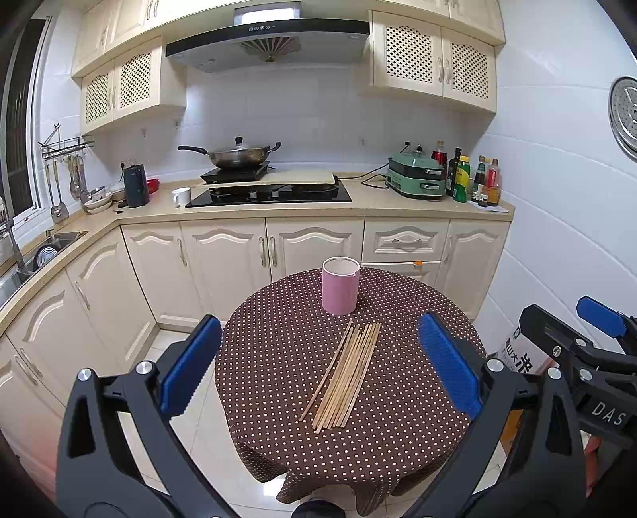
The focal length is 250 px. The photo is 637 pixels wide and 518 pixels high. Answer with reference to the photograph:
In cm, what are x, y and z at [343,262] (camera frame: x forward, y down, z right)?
(55.5, 3.7, 5.4)

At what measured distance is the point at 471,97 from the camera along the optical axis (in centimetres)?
93.9

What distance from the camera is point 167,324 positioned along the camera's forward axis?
4.064 feet

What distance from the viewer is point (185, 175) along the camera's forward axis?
1408 mm

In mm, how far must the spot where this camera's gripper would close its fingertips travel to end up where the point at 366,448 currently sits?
293

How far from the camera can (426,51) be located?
2.771 ft

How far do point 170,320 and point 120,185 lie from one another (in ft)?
3.489

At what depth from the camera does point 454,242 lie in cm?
103.9

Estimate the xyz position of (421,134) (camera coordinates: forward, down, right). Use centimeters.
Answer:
(132.6, -70.1, 63.4)

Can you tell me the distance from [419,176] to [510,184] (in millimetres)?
544

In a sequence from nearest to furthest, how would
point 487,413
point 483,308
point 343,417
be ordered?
point 487,413, point 343,417, point 483,308

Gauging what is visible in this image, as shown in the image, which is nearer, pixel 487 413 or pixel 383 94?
pixel 487 413

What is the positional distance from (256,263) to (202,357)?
99.1 cm

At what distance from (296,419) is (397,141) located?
4.839ft

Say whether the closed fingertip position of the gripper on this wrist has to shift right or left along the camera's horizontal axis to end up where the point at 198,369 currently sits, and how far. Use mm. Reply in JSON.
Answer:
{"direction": "left", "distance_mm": 51}

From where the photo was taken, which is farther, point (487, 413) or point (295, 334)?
point (295, 334)

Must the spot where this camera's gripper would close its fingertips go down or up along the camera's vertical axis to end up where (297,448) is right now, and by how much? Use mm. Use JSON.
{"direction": "down", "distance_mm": 252}

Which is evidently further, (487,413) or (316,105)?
(316,105)

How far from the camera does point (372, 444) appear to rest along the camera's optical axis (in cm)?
26.5

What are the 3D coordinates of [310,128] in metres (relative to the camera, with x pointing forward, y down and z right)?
(1.320, -0.686, -0.054)

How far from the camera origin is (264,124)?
1.297 m

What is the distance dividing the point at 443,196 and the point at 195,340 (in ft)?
4.330

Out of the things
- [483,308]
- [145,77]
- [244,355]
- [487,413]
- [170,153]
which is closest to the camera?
[487,413]

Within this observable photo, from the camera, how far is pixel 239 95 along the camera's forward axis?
1197mm

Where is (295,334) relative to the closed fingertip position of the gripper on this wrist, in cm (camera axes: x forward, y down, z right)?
(35.3, 14.5, -5.0)

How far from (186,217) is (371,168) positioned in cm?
107.8

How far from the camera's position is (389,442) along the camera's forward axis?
0.265 meters
